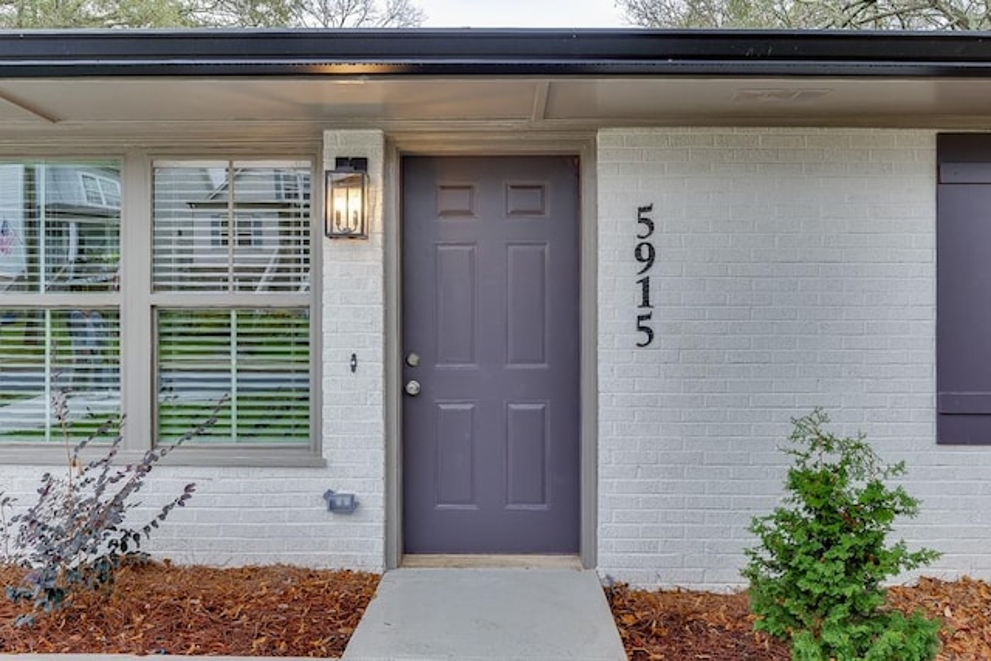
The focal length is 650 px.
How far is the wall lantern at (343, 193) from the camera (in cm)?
303.7
